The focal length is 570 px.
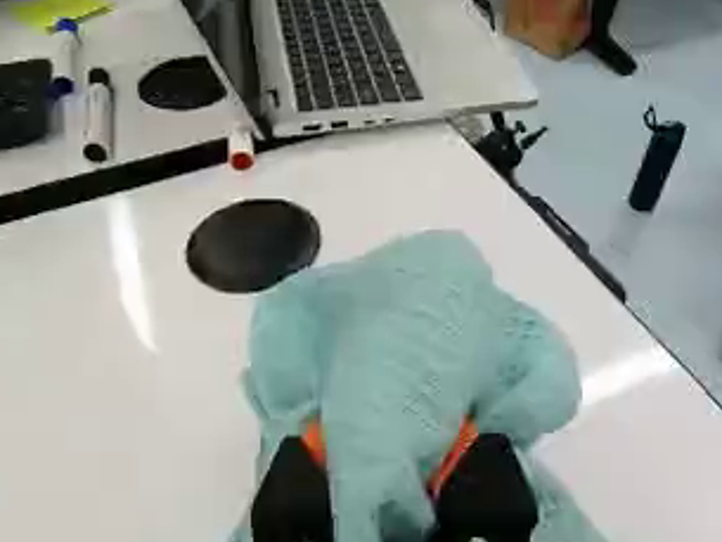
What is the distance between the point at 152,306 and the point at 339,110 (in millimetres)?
218

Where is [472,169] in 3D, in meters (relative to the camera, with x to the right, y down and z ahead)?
(0.085, -0.077, 0.437)

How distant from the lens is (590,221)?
1544mm

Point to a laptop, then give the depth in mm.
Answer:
(353, 43), 540 mm

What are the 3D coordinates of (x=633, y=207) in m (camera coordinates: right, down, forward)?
(0.757, -0.176, 1.565)

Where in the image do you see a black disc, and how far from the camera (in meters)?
(249, 244), 0.387 meters

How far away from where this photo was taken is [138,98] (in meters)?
0.516

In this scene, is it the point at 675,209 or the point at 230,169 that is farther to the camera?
the point at 675,209

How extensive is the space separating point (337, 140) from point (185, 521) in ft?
1.022

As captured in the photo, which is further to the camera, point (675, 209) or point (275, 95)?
point (675, 209)

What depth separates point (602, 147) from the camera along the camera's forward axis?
176.2cm

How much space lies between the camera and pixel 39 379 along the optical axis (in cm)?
32.2

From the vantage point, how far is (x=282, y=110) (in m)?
0.467

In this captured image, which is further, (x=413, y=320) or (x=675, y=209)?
(x=675, y=209)

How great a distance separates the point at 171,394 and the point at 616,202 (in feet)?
5.077

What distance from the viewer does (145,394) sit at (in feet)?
1.024

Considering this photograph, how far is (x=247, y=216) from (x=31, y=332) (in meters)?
0.153

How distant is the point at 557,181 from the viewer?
166.1cm

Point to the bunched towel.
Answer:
(398, 356)

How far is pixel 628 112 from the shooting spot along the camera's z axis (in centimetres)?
188.8
